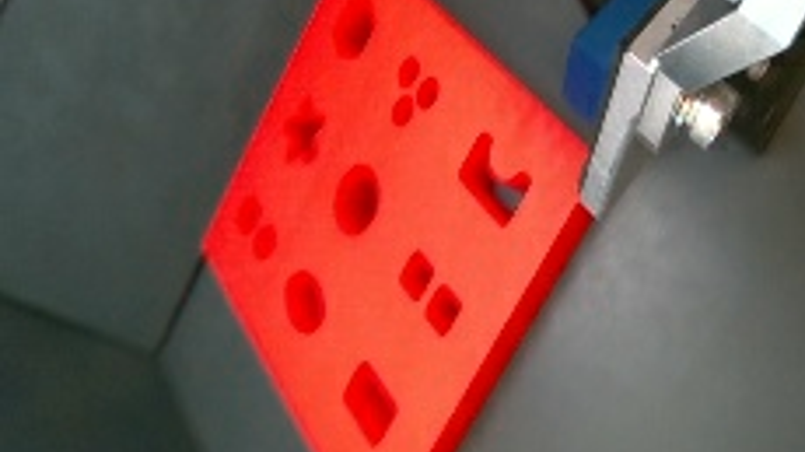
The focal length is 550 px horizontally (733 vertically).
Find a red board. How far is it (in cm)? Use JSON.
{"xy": [400, 211], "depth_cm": 36.3}
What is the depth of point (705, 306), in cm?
31.5
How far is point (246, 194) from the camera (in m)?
0.432
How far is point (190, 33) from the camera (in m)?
0.464
